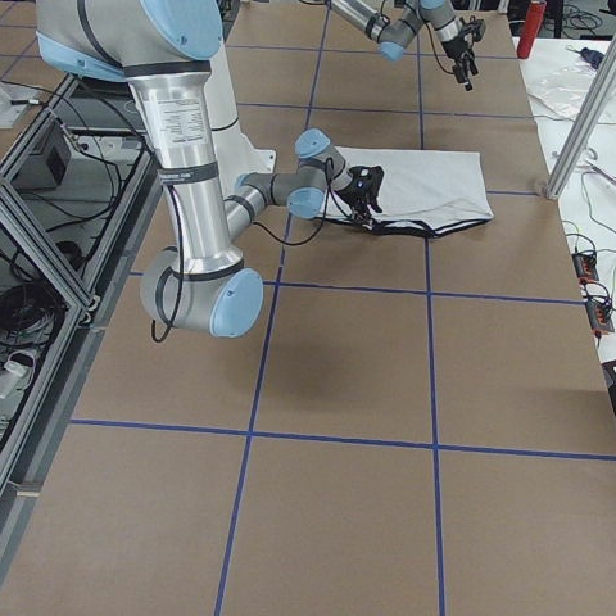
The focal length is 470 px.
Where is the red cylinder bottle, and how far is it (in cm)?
(533, 19), 199.0 cm
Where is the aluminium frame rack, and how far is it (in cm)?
(36, 250), 179.5 cm
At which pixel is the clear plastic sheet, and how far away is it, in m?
(565, 85), 1.972 m
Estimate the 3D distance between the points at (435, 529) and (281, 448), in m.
0.346
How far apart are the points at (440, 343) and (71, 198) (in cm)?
219.7
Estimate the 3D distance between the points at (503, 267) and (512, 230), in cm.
14.5
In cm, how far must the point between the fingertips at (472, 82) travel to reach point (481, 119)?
13.9
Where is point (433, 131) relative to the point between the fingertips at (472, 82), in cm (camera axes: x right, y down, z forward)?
-12.2, 14.2, 5.8
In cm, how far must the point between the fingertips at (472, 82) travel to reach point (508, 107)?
22.1
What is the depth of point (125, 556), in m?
0.888
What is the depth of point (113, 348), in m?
1.141
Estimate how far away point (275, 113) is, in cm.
169.7
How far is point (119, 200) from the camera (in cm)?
244.4
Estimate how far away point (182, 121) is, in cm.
64.8
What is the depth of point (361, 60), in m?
1.887
